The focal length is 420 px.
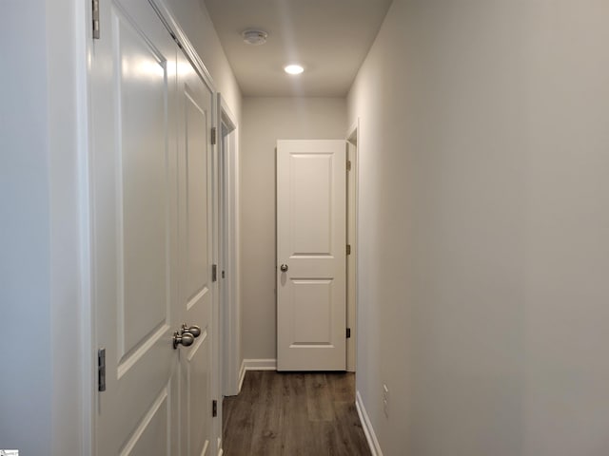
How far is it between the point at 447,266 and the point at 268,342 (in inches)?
111

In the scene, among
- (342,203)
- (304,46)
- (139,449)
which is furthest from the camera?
(342,203)

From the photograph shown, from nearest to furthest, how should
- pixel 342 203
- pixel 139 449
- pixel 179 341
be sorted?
pixel 139 449 < pixel 179 341 < pixel 342 203

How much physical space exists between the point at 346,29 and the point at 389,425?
2.15 m

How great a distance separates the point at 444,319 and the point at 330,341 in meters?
2.50

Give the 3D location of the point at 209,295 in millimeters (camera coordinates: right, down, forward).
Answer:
(-492, 354, 2195)

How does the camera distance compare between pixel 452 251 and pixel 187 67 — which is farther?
pixel 187 67

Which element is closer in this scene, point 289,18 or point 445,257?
point 445,257

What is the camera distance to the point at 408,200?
1792 millimetres

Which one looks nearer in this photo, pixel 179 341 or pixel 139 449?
pixel 139 449

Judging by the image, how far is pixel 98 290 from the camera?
0.92 metres

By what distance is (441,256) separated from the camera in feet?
4.59

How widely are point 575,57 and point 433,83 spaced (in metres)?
0.77

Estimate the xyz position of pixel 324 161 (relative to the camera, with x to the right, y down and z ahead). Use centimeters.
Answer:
(18, -57, 367)

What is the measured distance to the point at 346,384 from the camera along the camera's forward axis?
3525 millimetres

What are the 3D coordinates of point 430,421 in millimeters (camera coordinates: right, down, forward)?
(450, 691, 1506)

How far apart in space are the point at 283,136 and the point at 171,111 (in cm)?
241

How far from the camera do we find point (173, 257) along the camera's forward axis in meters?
1.50

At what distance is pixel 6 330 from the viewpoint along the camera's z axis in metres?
0.72

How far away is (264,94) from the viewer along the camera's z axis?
12.3ft

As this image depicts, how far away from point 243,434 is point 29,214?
2386 mm

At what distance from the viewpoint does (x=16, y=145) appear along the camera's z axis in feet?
2.35

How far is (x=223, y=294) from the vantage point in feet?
10.3
